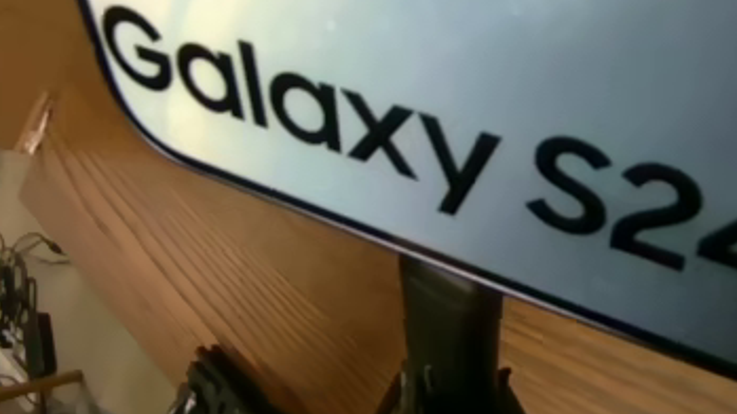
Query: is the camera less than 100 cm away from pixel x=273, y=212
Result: yes
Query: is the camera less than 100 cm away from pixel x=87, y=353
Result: no
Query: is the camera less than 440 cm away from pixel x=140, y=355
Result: yes
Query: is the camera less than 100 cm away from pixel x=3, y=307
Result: no
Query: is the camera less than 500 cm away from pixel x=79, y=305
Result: yes
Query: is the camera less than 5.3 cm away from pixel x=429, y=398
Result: no
